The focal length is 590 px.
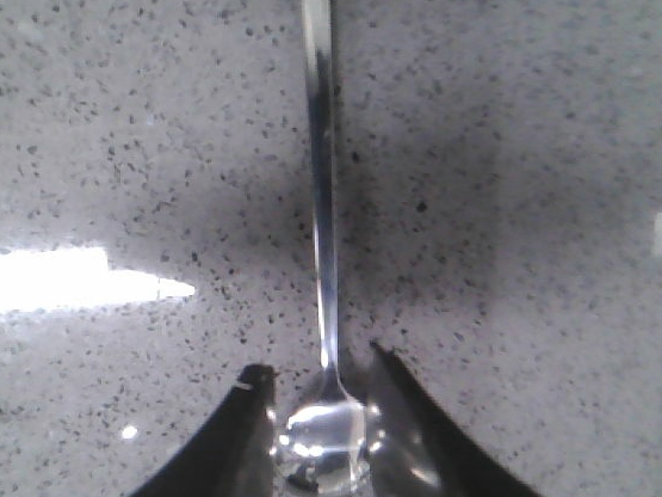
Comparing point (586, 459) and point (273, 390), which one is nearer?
point (273, 390)

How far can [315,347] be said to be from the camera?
0.639 feet

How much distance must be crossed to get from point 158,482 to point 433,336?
0.454 feet

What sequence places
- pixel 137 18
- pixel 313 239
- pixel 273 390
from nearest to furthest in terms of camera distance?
pixel 273 390 → pixel 137 18 → pixel 313 239

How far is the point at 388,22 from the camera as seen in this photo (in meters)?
0.178

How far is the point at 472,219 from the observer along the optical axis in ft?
0.638

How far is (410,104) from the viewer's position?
0.603 ft

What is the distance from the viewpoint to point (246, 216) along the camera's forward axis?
183mm

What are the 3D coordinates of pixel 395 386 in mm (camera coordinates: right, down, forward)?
(11, 23, 100)

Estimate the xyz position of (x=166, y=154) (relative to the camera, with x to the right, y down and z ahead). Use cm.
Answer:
(-4.9, -2.8, 17.5)

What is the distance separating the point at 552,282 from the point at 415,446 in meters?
0.137

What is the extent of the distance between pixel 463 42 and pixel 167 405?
0.486 ft

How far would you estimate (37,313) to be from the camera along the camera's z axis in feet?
0.585

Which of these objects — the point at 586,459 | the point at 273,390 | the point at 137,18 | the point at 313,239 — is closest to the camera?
the point at 273,390

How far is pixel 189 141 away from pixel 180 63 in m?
0.022

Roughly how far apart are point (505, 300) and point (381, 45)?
0.306 ft

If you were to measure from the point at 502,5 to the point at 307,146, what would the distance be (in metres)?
0.074

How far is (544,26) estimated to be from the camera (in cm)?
18.6

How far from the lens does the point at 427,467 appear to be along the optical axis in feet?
0.253

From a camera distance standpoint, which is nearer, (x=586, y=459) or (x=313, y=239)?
(x=313, y=239)

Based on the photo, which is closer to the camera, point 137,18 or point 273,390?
point 273,390

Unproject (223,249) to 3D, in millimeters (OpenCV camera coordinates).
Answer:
(-34, 0, 183)

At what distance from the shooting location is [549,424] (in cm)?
21.4
